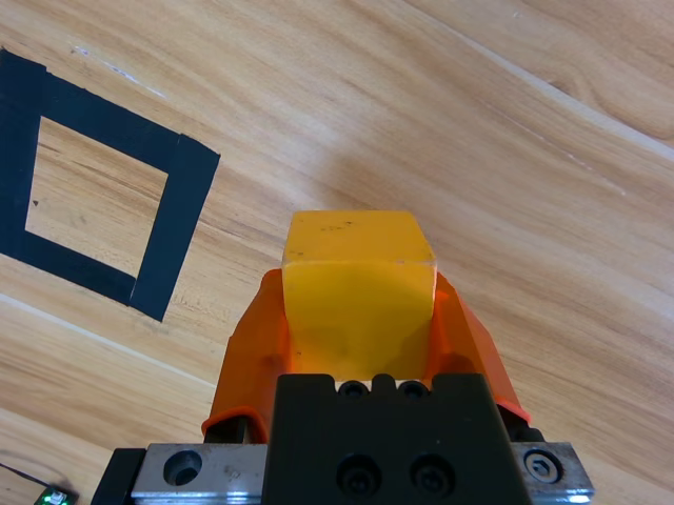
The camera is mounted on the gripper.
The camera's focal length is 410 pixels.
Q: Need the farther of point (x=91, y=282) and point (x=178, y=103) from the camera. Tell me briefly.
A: It's point (x=91, y=282).
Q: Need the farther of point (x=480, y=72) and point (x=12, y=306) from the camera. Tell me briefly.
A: It's point (x=12, y=306).
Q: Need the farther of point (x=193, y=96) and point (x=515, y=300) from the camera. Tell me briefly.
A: It's point (x=515, y=300).
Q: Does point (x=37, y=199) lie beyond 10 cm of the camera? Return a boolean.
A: true
